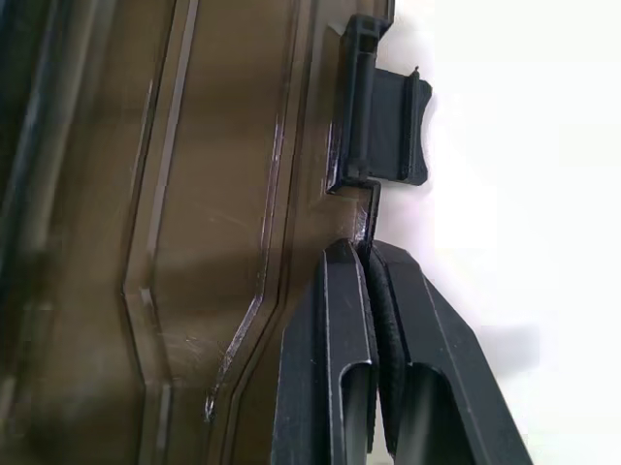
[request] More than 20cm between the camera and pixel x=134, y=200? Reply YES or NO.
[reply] NO.
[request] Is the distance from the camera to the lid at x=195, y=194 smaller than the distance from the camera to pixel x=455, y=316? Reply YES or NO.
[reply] NO.
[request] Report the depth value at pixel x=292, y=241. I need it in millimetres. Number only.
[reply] 99
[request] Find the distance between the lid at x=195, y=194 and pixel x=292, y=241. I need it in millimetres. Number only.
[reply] 27
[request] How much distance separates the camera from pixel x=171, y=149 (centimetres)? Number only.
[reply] 9.6
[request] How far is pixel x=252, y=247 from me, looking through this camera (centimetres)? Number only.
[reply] 9.7
